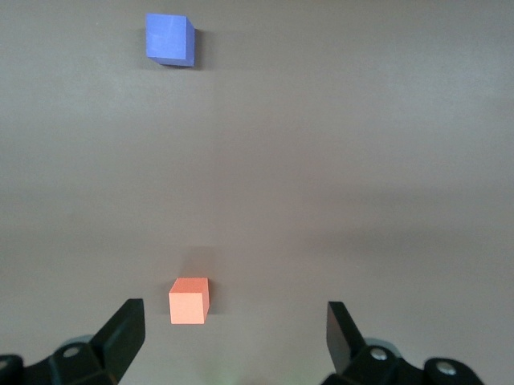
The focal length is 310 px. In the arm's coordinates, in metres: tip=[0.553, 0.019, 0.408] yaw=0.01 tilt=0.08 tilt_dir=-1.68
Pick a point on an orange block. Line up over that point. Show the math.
Orange block: at (189, 292)
Going straight down, the gripper lands at: (252, 182)
Error right in the picture ≈ -0.116 m
Error up in the picture ≈ -0.193 m
Picture right, in the arm's axes = (cos(yaw), sin(yaw)) = (cos(0.01), sin(0.01)) = (1.000, 0.010)
Picture up, in the arm's axes = (-sin(yaw), cos(yaw)) = (-0.010, 1.000)
Move = error right × picture right + error up × picture up = -0.116 × (1.000, 0.010) + (-0.193) × (-0.010, 1.000) = (-0.114, -0.194) m
Target = tip + move = (0.553, 0.019) + (-0.114, -0.194) = (0.439, -0.175) m
Distance to move = √((-0.114)² + (-0.194)²) = 0.225 m
Lined up already (within 0.02 m)? 0.225 ≥ 0.02, so no
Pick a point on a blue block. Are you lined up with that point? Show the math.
Blue block: at (170, 32)
Going straight down, the gripper lands at: (252, 182)
Error right in the picture ≈ -0.118 m
Error up in the picture ≈ 0.236 m
Picture right, in the arm's axes = (cos(yaw), sin(yaw)) = (cos(0.01), sin(0.01)) = (1.000, 0.010)
Picture up, in the arm's axes = (-sin(yaw), cos(yaw)) = (-0.010, 1.000)
Move = error right × picture right + error up × picture up = -0.118 × (1.000, 0.010) + 0.236 × (-0.010, 1.000) = (-0.120, 0.235) m
Target = tip + move = (0.553, 0.019) + (-0.120, 0.235) = (0.433, 0.254) m
Distance to move = √((-0.120)² + 0.235²) = 0.264 m
Lined up (within 0.02 m)? 0.264 ≥ 0.02, so no
